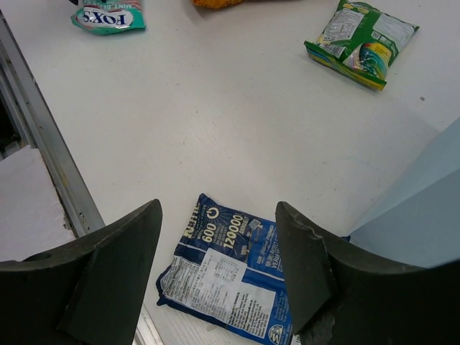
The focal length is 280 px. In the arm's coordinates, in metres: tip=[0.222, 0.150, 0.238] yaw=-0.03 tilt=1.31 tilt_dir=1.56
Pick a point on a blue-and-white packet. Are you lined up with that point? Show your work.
Blue-and-white packet: pixel (223, 281)
Going straight down, the gripper lands at: (239, 259)
Gap right in the picture ~ -0.018 m
Gap up in the picture ~ -0.024 m
Picture right, in the arm's axes = (cos(yaw), sin(yaw)) = (cos(-0.03), sin(-0.03)) = (1.000, -0.030)
Picture up, in the arm's axes = (-sin(yaw), cos(yaw)) = (0.030, 1.000)
Move = gap right * picture right + gap up * picture up = -0.018 * (1.000, -0.030) + (-0.024) * (0.030, 1.000) = (-0.019, -0.023) m
New position = tip + move = (0.222, 0.150) + (-0.019, -0.023) = (0.203, 0.127) m
Distance to move = sqrt((-0.019)**2 + (-0.023)**2) = 0.030 m
Lined up (within 0.02 m)? 0.030 >= 0.02, so no
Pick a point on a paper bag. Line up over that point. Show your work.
Paper bag: pixel (424, 208)
Going straight down, the gripper lands at: (239, 259)
Gap right in the picture ~ 0.141 m
Gap up in the picture ~ 0.015 m
Picture right, in the arm's axes = (cos(yaw), sin(yaw)) = (cos(-0.03), sin(-0.03)) = (1.000, -0.030)
Picture up, in the arm's axes = (-sin(yaw), cos(yaw)) = (0.030, 1.000)
Move = gap right * picture right + gap up * picture up = 0.141 * (1.000, -0.030) + 0.015 * (0.030, 1.000) = (0.141, 0.011) m
New position = tip + move = (0.222, 0.150) + (0.141, 0.011) = (0.363, 0.161) m
Distance to move = sqrt(0.141**2 + 0.011**2) = 0.141 m
Already lined up (within 0.02 m)? 0.141 >= 0.02, so no
